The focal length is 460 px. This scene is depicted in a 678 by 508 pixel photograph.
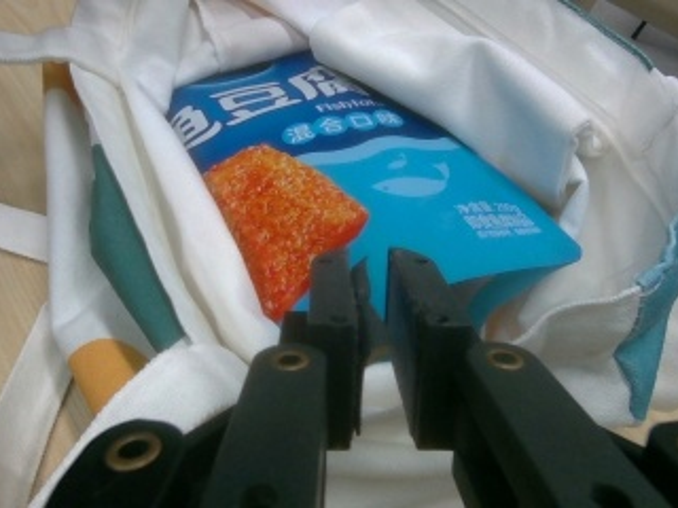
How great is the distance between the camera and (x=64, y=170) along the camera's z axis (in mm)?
207

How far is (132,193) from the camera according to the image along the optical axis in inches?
6.52

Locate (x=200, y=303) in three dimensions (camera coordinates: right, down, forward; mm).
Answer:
(-46, 16, 150)

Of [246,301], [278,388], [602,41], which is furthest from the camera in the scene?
[602,41]

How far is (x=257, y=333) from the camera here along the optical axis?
14.3 cm

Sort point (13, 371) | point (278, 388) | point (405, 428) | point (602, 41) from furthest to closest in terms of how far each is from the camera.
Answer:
point (602, 41) > point (13, 371) > point (405, 428) > point (278, 388)

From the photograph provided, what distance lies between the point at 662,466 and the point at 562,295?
0.453ft

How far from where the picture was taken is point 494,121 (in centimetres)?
21.0

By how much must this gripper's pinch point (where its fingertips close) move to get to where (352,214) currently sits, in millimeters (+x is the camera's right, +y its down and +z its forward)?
(-1, -21, 56)

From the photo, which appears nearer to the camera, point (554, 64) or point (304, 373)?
point (304, 373)

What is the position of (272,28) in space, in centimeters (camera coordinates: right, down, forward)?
(-3.8, -12.9, 26.2)

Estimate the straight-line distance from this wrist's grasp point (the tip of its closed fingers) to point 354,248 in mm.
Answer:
47

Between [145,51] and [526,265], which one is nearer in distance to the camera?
[526,265]

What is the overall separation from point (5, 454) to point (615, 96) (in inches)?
12.05

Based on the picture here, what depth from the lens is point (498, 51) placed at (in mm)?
206

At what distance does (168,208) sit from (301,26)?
148 millimetres

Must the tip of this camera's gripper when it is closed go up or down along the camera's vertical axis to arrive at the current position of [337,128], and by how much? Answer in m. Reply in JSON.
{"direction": "up", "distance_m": 0.064}

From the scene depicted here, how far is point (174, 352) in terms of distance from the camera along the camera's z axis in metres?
0.117

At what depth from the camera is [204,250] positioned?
0.515 feet

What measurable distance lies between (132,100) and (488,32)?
0.181m

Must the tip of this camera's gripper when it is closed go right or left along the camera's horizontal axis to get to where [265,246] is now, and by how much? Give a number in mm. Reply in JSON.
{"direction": "left", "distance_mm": 33}

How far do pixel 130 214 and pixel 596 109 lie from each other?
8.19 inches

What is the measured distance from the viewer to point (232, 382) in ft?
0.336

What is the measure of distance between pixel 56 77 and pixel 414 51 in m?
0.175

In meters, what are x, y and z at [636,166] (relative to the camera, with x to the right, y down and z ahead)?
(0.126, -0.037, 0.198)

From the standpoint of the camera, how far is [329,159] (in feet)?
0.632
